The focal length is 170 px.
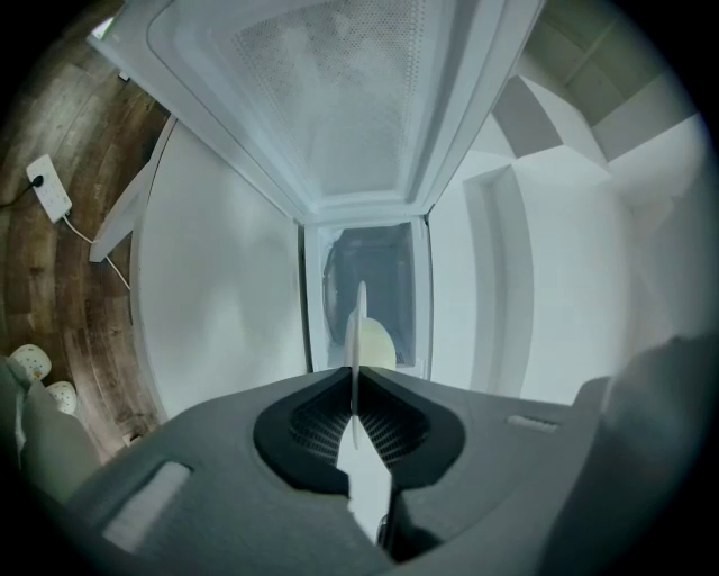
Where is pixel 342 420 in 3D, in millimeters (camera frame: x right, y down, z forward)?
(-10, 88, 93)

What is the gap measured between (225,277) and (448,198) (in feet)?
2.54

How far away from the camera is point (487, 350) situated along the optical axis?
60.4cm

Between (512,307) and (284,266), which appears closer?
(284,266)

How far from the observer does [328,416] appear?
8.0cm

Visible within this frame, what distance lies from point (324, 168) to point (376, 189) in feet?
0.27

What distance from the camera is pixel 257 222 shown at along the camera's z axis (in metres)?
0.19

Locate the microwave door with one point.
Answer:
(338, 102)

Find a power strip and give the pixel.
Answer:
[48, 188]

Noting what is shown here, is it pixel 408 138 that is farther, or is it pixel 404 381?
pixel 408 138

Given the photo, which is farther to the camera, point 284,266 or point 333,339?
point 333,339

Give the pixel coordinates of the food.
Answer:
(379, 345)

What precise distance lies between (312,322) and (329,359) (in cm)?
8.8

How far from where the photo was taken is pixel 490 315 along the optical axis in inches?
23.67

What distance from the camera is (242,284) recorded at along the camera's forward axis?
170 millimetres

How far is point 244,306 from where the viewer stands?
0.17 m

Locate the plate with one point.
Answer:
[360, 327]

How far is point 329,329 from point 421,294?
194mm

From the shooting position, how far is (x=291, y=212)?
0.821ft

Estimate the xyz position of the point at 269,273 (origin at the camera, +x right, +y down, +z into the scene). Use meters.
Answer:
(-0.127, -0.017, 0.225)

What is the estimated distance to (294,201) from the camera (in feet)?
0.73
